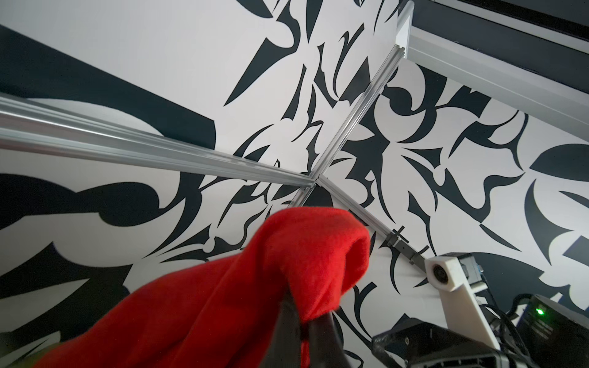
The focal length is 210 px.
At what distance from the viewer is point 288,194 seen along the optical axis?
2.465ft

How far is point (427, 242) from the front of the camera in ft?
2.102

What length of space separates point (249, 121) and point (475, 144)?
2.179ft

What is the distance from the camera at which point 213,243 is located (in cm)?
55.1

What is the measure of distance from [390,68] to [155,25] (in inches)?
28.38

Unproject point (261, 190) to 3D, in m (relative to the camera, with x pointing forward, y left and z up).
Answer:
(0.583, 0.109, -0.034)

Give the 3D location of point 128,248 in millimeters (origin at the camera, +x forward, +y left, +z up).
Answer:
(352, 295, -115)

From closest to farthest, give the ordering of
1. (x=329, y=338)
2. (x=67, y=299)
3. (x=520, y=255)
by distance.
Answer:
(x=329, y=338)
(x=67, y=299)
(x=520, y=255)

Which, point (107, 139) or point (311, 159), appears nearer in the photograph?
point (107, 139)

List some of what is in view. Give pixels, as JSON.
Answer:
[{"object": "bright red cloth", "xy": [287, 254]}]

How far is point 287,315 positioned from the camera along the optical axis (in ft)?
0.233

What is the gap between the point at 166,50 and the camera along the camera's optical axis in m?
0.234

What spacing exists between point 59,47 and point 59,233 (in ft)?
0.713

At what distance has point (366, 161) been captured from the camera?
2.425 ft

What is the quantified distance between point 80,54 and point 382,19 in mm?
610

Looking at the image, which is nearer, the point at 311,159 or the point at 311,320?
the point at 311,320

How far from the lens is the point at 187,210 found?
410mm

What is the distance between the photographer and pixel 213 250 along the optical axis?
1.858ft
